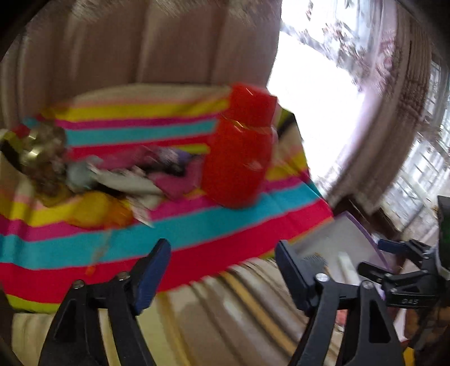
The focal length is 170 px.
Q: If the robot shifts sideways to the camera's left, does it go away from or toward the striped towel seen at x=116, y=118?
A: Toward
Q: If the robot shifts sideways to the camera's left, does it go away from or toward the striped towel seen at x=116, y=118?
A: Toward
